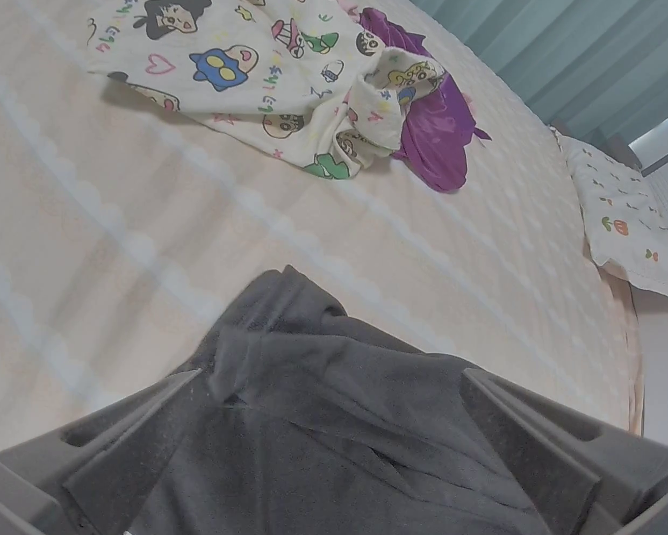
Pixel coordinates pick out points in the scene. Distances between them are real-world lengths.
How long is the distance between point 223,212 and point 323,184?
8.9 cm

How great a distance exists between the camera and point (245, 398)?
13.8 cm

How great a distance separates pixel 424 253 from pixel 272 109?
186mm

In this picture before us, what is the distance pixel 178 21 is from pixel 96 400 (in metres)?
0.269

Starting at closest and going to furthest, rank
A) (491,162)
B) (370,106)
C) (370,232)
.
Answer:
(370,106), (370,232), (491,162)

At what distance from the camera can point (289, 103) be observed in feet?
0.685

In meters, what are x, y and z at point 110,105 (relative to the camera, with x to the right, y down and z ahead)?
(-0.180, -0.125, 0.162)

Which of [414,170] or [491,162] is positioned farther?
[491,162]

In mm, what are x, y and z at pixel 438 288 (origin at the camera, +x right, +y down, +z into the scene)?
(96, 20, 249)

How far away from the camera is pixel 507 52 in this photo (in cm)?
95.0

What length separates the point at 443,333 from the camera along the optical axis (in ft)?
0.765

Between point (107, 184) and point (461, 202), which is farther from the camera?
point (461, 202)

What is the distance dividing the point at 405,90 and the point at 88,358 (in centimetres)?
33.1

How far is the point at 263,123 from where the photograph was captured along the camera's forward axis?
21.8cm

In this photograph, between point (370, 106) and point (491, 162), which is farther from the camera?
point (491, 162)

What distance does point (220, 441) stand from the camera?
125mm

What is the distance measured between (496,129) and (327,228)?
0.522 metres

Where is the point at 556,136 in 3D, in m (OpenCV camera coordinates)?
(0.861, -0.481, 0.822)

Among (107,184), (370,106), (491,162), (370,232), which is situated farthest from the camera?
(491,162)

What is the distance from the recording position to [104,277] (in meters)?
0.134

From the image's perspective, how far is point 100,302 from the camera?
0.129 m

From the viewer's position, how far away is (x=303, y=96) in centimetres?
21.4

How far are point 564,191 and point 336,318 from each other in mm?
752
